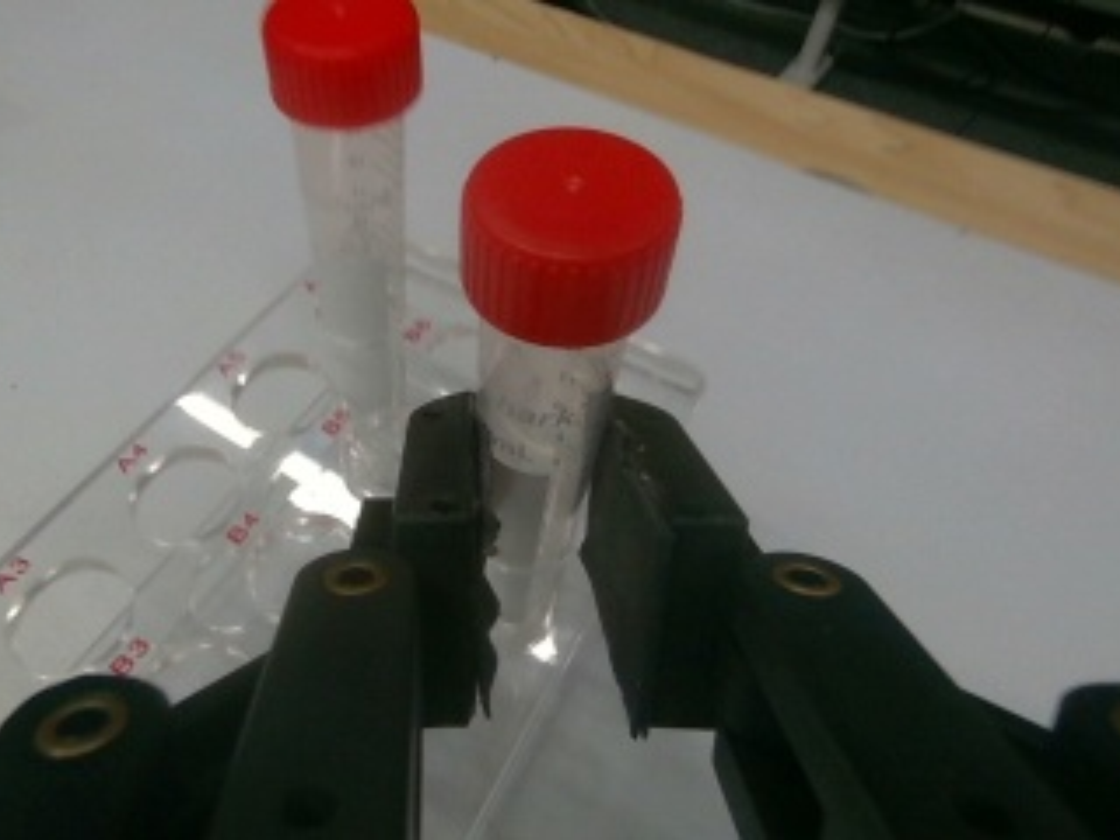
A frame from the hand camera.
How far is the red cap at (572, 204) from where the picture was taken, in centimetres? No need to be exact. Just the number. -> 6
